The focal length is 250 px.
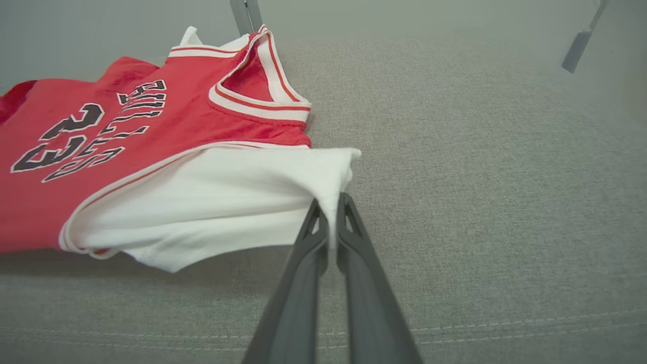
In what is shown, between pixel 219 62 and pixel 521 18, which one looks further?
pixel 521 18

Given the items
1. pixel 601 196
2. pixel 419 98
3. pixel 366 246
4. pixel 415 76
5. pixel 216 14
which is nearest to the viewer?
pixel 366 246

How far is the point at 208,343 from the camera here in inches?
5.56

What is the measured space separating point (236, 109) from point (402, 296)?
0.658 feet

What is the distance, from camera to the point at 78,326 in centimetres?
15.4

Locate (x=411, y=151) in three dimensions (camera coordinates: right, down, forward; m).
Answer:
(0.073, -0.024, 0.204)

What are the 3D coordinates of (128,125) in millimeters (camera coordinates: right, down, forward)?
(-188, -54, 237)

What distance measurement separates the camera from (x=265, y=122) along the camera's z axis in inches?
8.73

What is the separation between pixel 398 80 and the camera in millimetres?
276

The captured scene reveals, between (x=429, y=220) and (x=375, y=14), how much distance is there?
72.9 cm

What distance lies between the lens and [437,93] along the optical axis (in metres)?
0.254

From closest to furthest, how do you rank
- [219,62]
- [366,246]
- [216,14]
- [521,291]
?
[366,246]
[521,291]
[219,62]
[216,14]

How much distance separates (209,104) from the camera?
0.239 meters

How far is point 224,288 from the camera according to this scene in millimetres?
156

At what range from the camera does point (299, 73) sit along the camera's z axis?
1.003 ft

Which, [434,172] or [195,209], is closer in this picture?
[195,209]

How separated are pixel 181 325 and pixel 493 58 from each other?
41.8cm

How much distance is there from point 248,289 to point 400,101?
212 millimetres

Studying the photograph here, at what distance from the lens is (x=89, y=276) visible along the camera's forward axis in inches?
6.71

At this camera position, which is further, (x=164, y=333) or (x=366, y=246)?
(x=164, y=333)

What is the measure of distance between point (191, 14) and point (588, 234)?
909mm

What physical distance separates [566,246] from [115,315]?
28.7cm

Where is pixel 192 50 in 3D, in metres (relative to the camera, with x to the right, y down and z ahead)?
(-0.175, -0.175, 0.329)
